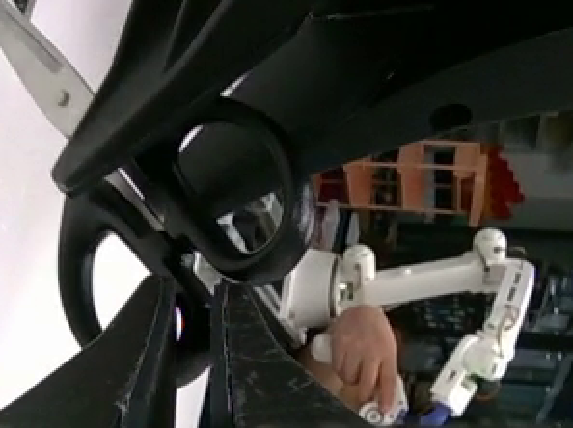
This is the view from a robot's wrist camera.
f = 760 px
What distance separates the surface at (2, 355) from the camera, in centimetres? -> 47.0cm.
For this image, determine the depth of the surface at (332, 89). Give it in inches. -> 6.1in.
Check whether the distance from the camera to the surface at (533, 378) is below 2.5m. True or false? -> False.
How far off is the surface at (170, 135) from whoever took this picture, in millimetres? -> 157mm.
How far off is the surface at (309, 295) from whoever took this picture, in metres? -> 1.020m.
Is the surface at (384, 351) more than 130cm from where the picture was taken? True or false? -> False.
